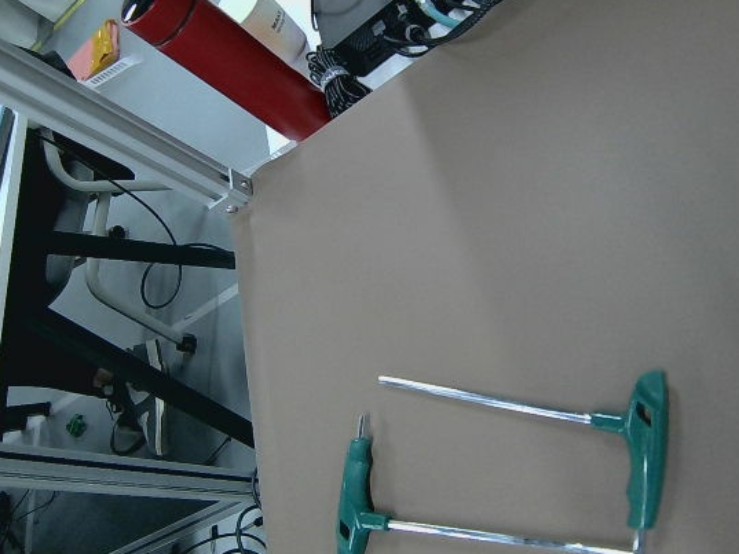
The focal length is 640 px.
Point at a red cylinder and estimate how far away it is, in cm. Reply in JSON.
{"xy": [229, 59], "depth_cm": 59.1}
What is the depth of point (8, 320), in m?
1.06
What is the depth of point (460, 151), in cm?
49.6
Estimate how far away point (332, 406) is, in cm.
47.8
